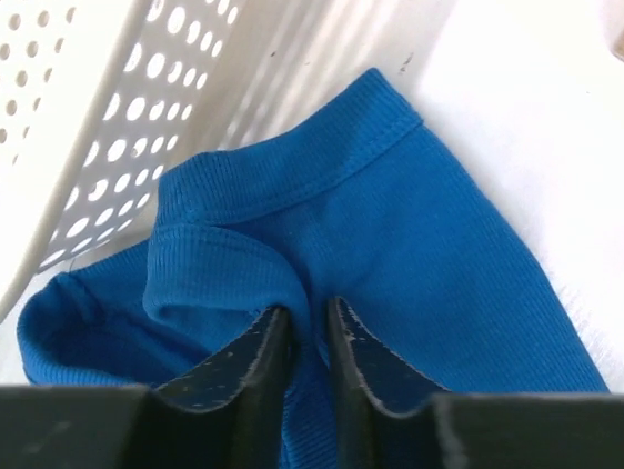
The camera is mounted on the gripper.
What distance is pixel (219, 225) from the camera at? -> I'd say 14.1 cm.
What's the distance to pixel (6, 253) from the camera position? -> The camera is 7.9 cm from pixel (6, 253).
Next, the distance between pixel (481, 201) and pixel (219, 225). -> My estimate is 8.5 cm.
Give an estimate of the distance between pixel (37, 71) and pixel (6, 253). -> About 12.0 cm.
Can you tell me which is farther away, pixel (37, 71) or pixel (102, 37)? -> It's pixel (37, 71).
Say the depth of pixel (481, 201). -> Close to 13.8 cm.
Depth to pixel (563, 316), please. -> It's roughly 13.5 cm from the lens.
